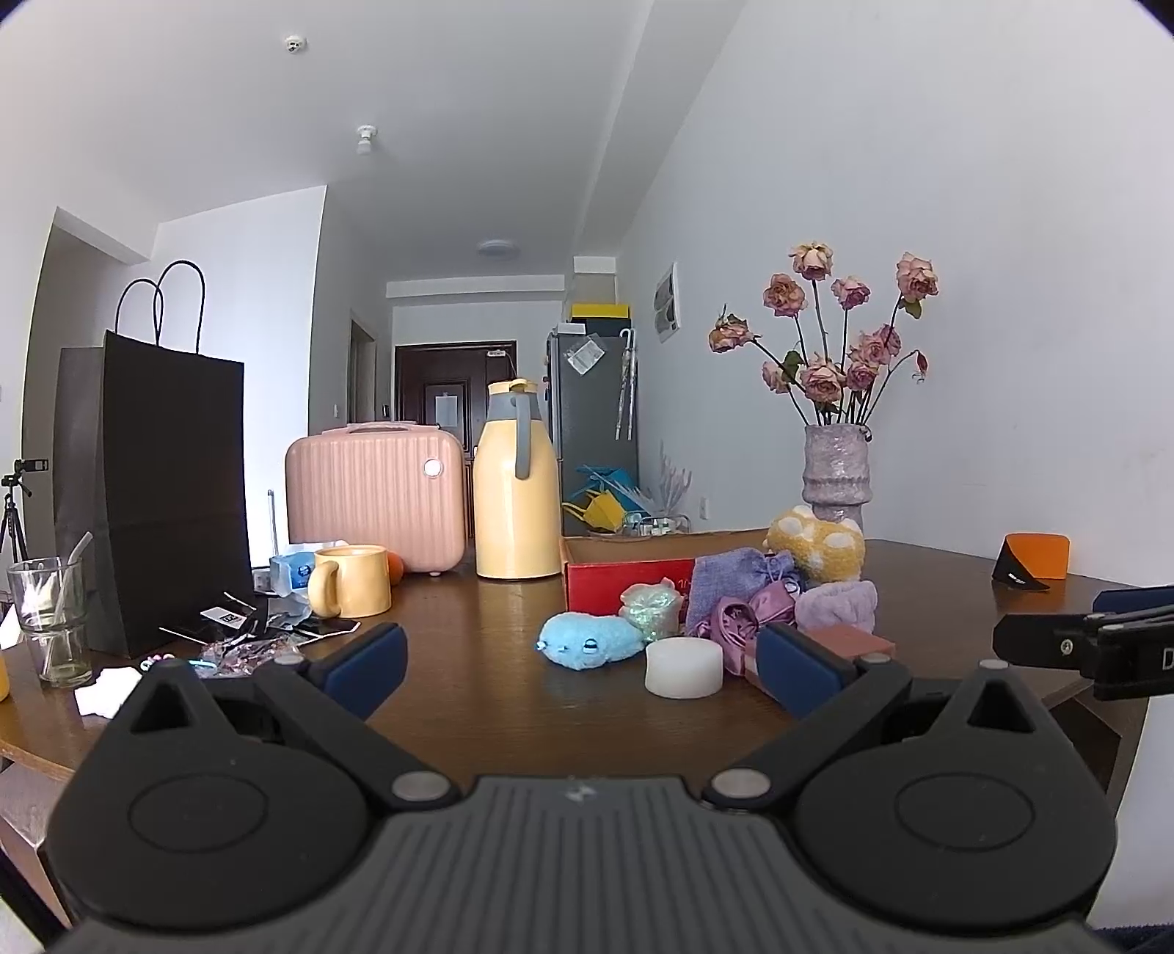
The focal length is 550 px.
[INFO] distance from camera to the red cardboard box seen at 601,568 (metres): 0.566
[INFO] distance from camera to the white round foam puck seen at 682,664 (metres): 0.381
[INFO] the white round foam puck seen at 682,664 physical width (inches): 2.2
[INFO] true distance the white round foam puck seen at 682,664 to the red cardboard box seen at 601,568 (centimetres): 19.8
